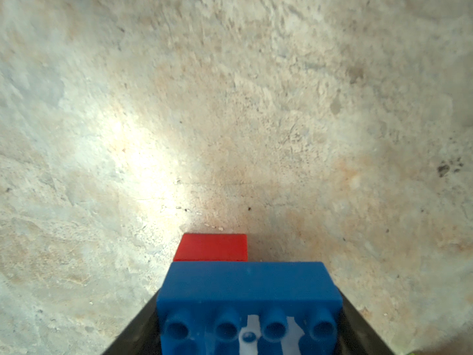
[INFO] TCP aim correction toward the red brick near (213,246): 15 millimetres to the left, then 12 millimetres up
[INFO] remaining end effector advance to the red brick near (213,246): 14 millimetres
